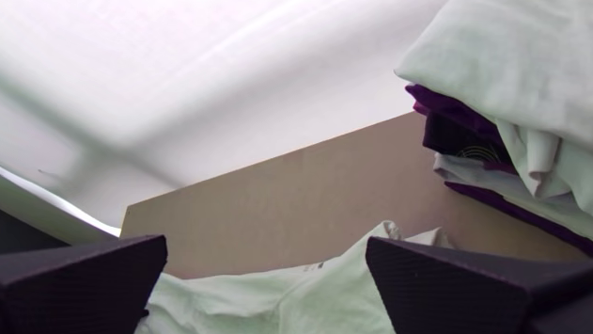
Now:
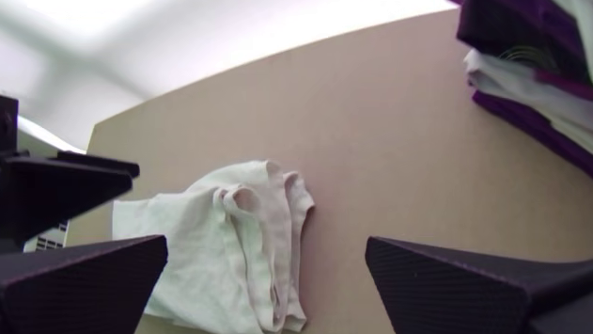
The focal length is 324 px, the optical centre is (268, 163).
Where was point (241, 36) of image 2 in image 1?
[260, 135]
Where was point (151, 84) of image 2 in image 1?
[183, 175]
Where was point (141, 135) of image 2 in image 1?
[171, 217]
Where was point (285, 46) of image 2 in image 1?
[296, 143]
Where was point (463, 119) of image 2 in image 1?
[440, 200]
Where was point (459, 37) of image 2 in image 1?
[424, 145]
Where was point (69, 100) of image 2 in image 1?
[103, 184]
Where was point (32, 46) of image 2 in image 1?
[71, 136]
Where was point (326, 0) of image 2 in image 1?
[328, 104]
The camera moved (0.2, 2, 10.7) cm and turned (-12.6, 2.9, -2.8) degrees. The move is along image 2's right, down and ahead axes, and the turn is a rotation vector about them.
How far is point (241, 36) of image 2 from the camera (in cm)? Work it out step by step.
Same point in image 1: (260, 135)
Lens distortion: too large to triangulate
Estimated depth ≈ 54.3 cm
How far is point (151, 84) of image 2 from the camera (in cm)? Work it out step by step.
Same point in image 1: (183, 175)
Lens distortion: too large to triangulate
Estimated depth ≈ 70.9 cm
